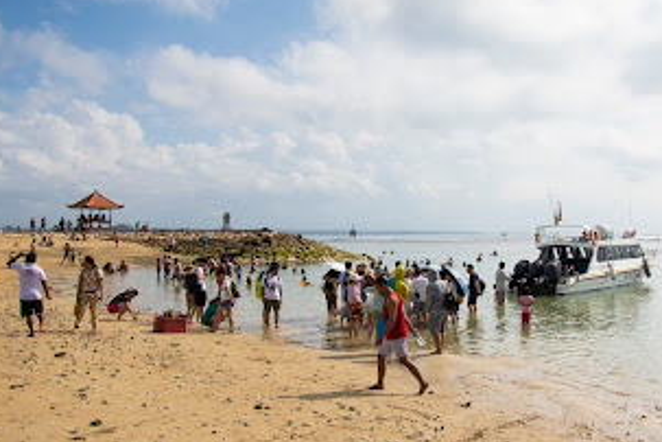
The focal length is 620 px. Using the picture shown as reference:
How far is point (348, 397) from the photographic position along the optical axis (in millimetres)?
10847

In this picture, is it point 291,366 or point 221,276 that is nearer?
point 291,366

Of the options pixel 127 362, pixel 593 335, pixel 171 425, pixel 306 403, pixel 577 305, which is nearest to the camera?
pixel 171 425

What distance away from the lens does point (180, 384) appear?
37.7ft

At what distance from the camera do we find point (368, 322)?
64.5 feet

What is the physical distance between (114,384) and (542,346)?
1188 cm

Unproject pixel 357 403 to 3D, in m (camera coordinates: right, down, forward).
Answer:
(0.50, 3.08, 10.36)

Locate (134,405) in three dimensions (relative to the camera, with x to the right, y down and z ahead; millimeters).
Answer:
(-2802, 2772, 9766)

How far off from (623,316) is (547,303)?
5.54m

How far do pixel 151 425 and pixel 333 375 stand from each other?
497 centimetres

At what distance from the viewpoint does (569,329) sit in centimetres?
2129

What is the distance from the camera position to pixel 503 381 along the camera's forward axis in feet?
41.6

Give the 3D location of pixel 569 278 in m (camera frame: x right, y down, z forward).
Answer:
(13.16, 3.27, 32.44)

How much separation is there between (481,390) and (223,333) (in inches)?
395

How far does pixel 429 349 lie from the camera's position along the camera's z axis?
56.4 feet

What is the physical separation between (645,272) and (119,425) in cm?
4052

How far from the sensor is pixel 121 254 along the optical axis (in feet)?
217

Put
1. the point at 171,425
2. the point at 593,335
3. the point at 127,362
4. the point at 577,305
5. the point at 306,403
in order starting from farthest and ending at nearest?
1. the point at 577,305
2. the point at 593,335
3. the point at 127,362
4. the point at 306,403
5. the point at 171,425

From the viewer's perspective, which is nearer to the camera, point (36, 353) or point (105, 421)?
point (105, 421)

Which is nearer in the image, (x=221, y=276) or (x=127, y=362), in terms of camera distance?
(x=127, y=362)

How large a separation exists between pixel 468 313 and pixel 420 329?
5732 millimetres

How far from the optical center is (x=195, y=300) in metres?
22.4

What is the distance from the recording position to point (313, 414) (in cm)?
956
